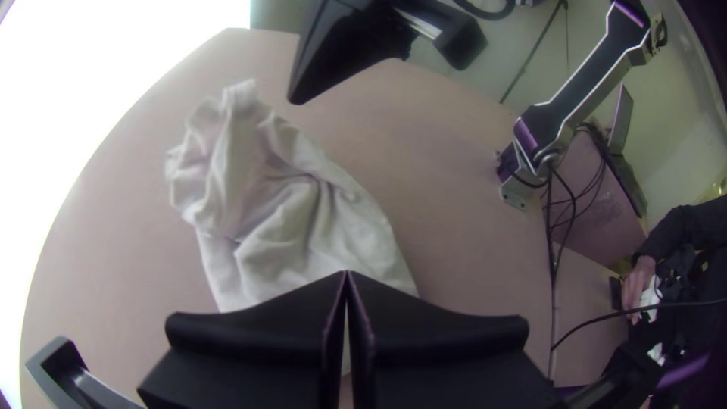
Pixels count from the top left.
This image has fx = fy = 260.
- What's the range from the camera to the shirt seen at <296, 220>? Answer in millimetres. Just the number.
= 222
- Please tell me the depth of the spot at pixel <165, 107> as seen from the camera. Answer in millimetres. Just the number.
= 337
- what depth is the spot at pixel <456, 148> at
Answer in millimetres. Just the number.
= 392
- Roughly how far is the shirt seen at <296, 220> from the spot at pixel <561, 125> in the actual scene? Answer in millimetres. Just the number.
= 361
- Can you tell how far the spot at pixel <322, 57> is from the camera? Answer in millimetres. Just the number.
= 132
- how about the spot at pixel <226, 135>, is it farther than 300 millimetres from the camera
= Nope
- which one is more distant the spot at pixel <280, 354> or the spot at pixel <561, 125>
= spot at pixel <561, 125>
